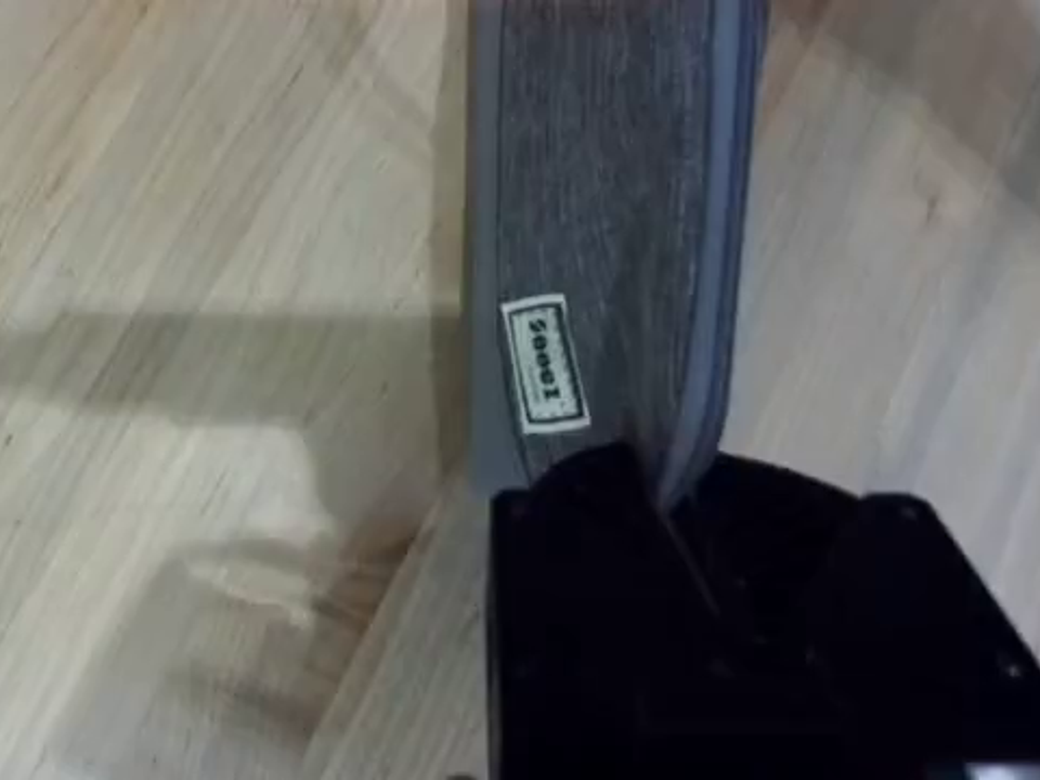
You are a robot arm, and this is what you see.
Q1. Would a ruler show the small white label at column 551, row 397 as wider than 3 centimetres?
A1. no

